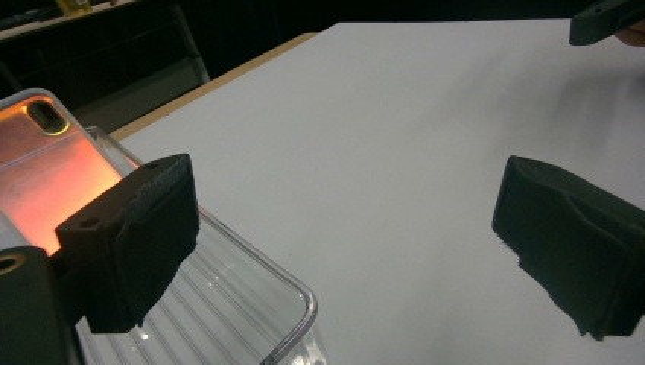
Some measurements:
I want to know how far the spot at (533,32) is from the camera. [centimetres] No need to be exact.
approximately 44 cm

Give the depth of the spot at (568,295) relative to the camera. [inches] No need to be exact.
approximately 3 in

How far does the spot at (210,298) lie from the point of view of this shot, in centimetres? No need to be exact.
approximately 20 cm

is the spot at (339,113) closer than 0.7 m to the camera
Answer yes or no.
yes

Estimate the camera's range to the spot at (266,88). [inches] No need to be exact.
approximately 18 in

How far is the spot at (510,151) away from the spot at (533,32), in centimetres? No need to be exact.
approximately 29 cm

